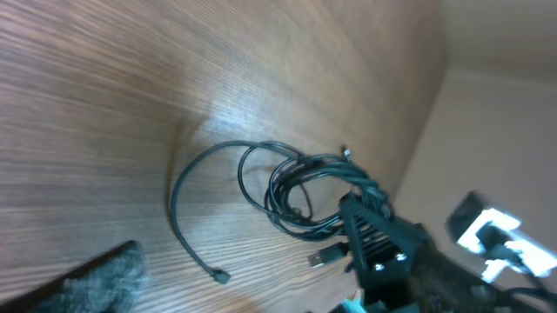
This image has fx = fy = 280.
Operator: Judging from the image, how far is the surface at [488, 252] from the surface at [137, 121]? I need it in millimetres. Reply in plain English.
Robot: Looks like 275 millimeters.
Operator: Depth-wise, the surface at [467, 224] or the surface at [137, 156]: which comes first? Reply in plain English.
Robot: The surface at [137, 156], I think.
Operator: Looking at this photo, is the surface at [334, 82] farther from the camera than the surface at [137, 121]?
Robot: Yes.
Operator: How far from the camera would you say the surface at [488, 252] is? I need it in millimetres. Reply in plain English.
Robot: Roughly 214 millimeters from the viewpoint.
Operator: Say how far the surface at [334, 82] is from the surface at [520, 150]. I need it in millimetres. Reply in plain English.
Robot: The distance is about 715 millimeters.
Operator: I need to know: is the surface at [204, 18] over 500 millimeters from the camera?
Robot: No.
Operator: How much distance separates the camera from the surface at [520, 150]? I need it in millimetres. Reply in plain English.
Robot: It's about 768 millimeters away.
